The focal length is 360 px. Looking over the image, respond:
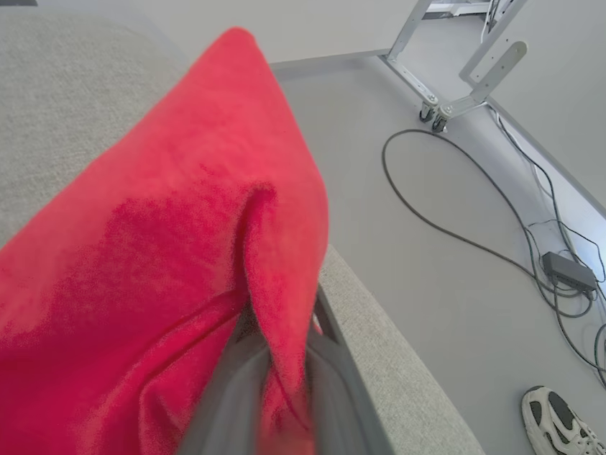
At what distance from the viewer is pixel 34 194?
0.17m

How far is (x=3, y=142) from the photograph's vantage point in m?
0.18

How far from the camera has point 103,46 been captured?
0.871ft

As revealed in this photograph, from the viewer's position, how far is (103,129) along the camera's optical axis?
216mm

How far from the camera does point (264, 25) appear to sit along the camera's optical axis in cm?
63.2

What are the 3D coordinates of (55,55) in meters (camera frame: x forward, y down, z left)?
(0.244, -0.127, 0.182)

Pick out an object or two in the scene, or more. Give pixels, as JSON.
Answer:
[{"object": "floor", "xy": [469, 206]}, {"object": "garment", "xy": [144, 256]}]

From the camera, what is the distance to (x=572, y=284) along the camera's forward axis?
72.2cm

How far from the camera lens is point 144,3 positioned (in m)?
0.48

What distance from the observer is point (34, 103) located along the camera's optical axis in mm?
211

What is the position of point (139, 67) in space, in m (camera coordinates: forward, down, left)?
(0.264, -0.124, 0.127)
